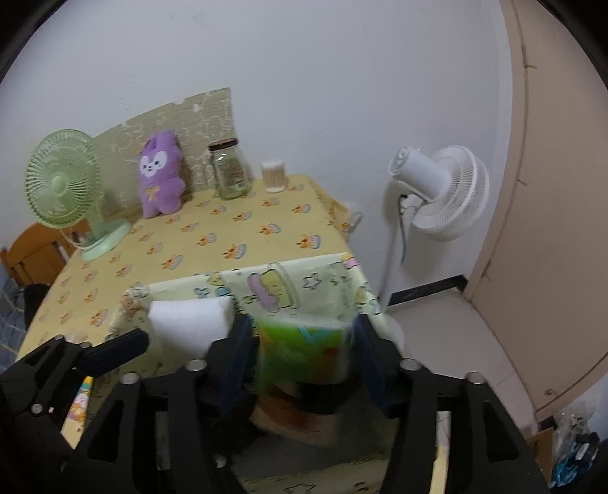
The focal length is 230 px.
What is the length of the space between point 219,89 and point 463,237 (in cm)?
110.2

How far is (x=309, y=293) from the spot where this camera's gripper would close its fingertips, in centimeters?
5.5

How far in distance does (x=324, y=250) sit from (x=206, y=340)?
0.741ft

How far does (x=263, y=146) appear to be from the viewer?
22.41 inches

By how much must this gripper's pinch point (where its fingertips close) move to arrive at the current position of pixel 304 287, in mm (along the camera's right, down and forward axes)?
(1, -16, 50)

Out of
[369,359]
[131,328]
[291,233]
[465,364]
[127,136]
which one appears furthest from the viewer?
[465,364]

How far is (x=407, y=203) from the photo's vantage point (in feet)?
1.873

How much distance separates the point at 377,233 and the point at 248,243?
566 millimetres

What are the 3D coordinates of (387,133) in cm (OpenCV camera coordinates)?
(25.1, -37.6, 58.8)

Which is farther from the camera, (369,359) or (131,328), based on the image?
(131,328)

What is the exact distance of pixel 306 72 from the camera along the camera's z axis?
0.456m

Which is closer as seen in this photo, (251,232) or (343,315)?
(343,315)

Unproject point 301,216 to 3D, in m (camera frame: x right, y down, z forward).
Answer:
(-0.002, -0.081, 0.425)

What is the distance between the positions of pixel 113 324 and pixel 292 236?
0.953 feet

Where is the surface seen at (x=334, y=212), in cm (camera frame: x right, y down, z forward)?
(9.9, -14.7, 69.9)

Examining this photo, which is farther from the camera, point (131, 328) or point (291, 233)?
point (291, 233)

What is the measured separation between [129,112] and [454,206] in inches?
34.85

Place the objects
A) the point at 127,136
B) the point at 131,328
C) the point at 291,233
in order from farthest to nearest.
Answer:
the point at 127,136
the point at 291,233
the point at 131,328

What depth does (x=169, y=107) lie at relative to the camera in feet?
1.453

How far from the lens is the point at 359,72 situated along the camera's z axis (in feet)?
1.532

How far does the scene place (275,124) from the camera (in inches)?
21.10

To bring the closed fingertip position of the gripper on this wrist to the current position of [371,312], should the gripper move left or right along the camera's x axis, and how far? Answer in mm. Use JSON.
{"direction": "right", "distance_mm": 40}

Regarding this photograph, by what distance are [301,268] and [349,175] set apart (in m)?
0.571

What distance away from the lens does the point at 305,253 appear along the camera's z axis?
1.109 feet

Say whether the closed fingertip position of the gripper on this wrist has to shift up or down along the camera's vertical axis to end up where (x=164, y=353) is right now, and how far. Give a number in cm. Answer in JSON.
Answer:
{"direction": "down", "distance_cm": 3.7}

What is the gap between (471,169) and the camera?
0.428m

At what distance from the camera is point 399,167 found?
1.659 ft
